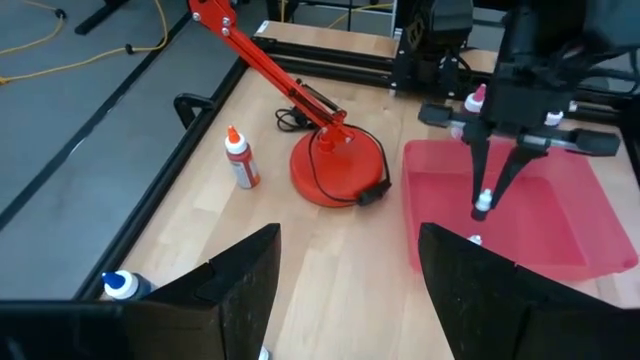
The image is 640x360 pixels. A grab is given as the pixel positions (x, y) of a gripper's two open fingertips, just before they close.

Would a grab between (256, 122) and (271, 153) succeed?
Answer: No

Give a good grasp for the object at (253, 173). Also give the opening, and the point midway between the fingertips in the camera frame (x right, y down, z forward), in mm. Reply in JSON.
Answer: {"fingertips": [[222, 151], [250, 140]], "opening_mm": 41, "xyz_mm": [-119, -52, 447]}

